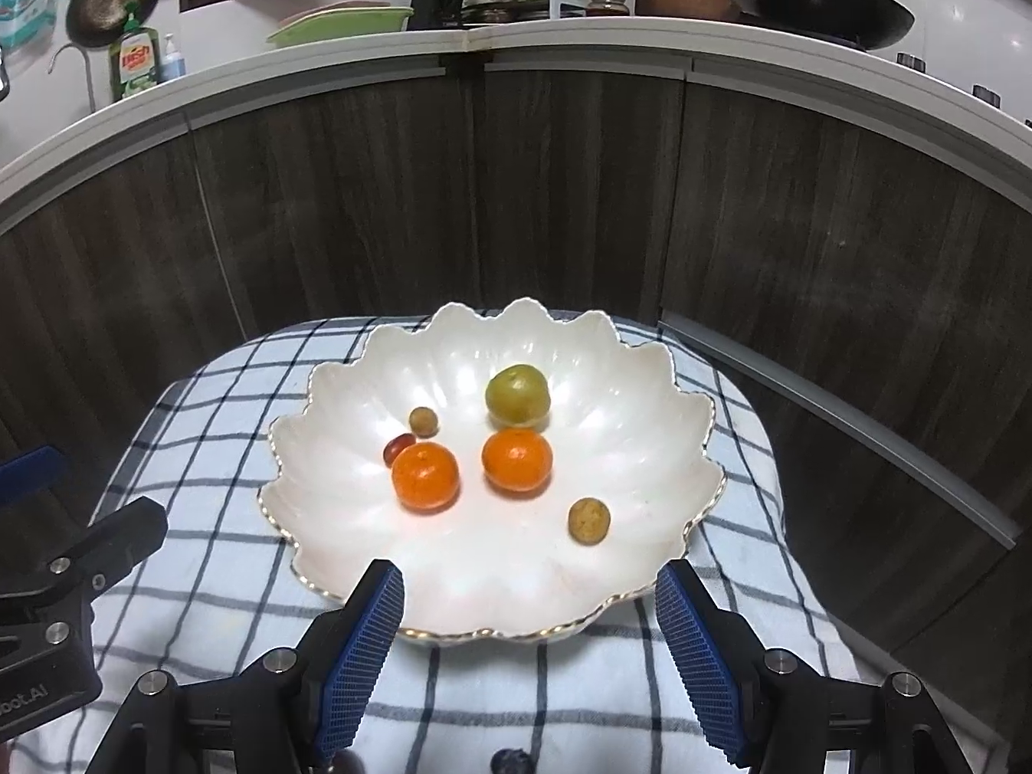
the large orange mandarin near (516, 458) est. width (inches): 2
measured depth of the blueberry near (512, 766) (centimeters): 18
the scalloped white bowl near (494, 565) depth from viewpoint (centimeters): 28
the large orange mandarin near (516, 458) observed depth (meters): 0.30
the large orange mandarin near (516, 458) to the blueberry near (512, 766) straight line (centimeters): 18
